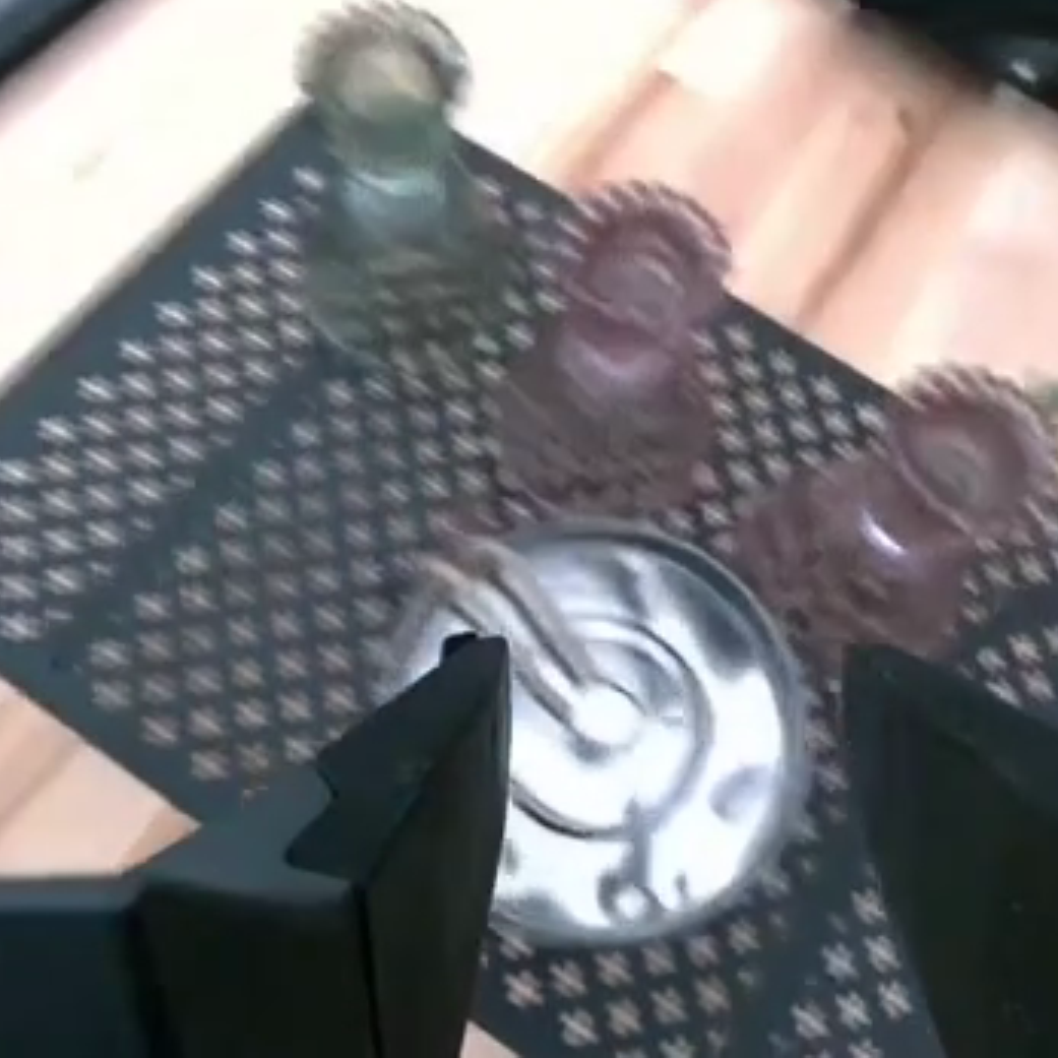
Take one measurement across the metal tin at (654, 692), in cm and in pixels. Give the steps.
Physical span ≈ 7.3 cm
Edges: (648, 937), (658, 534)
Apparent span = √((658 - 648)² + (937 - 534)²) = 403 px
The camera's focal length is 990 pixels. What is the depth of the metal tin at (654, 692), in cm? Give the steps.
Depth = focal length × physical span / apparent span = 990 × 7.3 / 403 = 17.9 cm
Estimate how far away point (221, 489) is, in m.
0.277
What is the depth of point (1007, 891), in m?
0.072
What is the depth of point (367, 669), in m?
0.263
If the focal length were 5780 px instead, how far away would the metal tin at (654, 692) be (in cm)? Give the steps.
Depth = focal length × physical span / apparent span = 5780 × 7.3 / 403 = 104.7 cm
